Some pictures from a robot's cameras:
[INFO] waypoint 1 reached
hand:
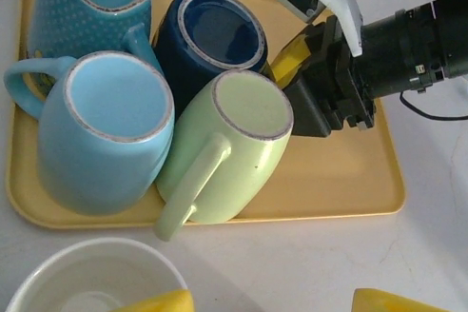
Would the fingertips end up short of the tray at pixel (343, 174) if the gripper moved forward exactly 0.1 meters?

yes

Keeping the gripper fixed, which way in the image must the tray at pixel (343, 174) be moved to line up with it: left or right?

left

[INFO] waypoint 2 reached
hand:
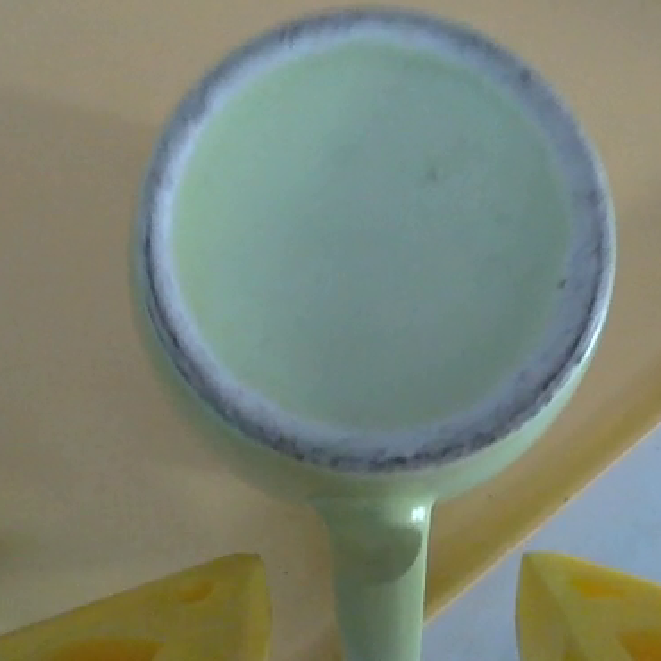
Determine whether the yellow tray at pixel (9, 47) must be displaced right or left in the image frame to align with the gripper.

right

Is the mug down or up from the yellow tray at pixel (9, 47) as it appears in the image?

down

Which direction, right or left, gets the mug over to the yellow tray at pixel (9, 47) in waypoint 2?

left

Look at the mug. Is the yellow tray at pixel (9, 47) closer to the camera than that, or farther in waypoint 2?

farther

